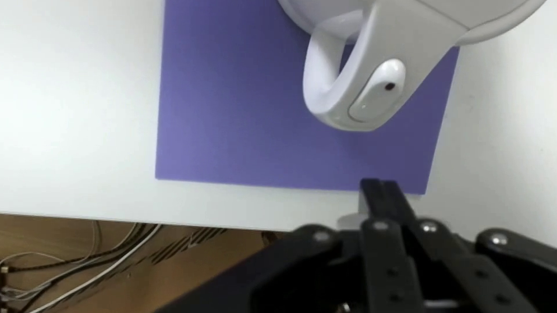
<question>Give the pixel coordinates of a purple mat. If it isn't there, say "N/A".</question>
<answer>(220, 125)</answer>
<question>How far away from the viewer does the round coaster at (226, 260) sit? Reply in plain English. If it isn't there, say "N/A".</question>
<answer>N/A</answer>
<question>How far is the spot at pixel (73, 24) located from the spot at pixel (308, 207)? Reply in plain English.</question>
<answer>roughly 245 mm</answer>
